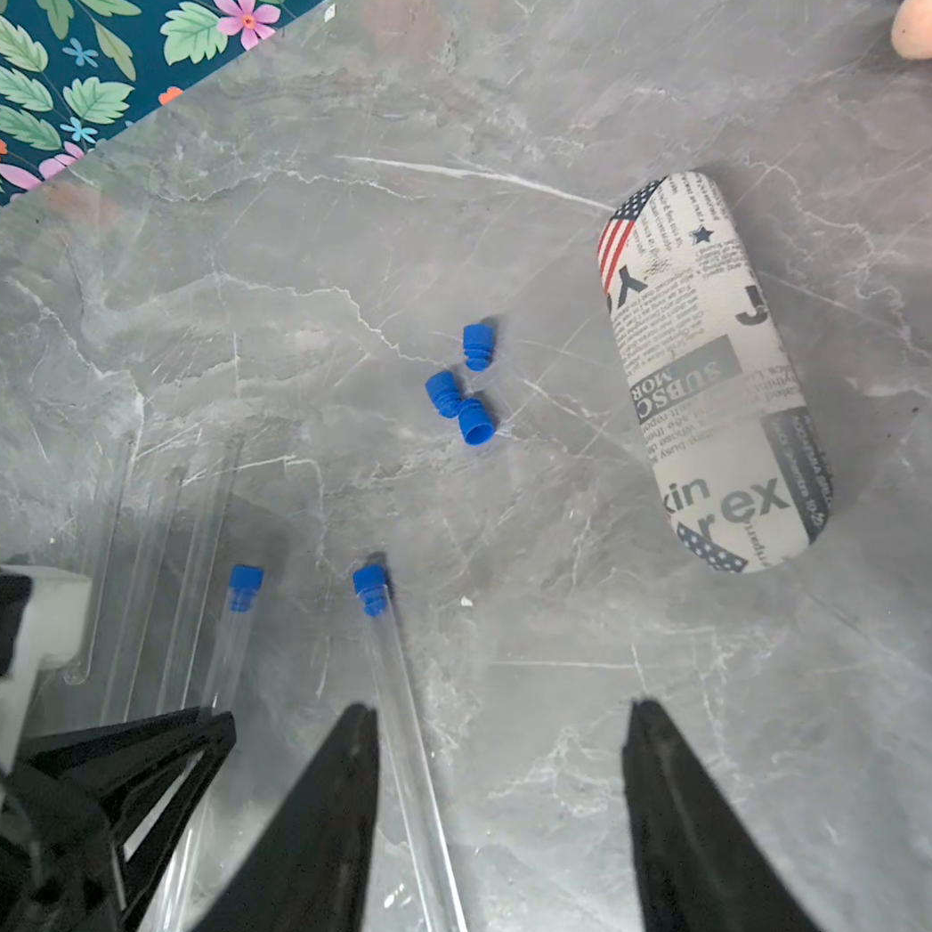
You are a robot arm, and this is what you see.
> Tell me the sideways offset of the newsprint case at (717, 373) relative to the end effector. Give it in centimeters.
That's 8.3cm right.
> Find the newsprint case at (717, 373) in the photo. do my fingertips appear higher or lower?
The fingertips are lower in the photo.
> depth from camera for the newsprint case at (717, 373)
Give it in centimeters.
About 21.6cm.
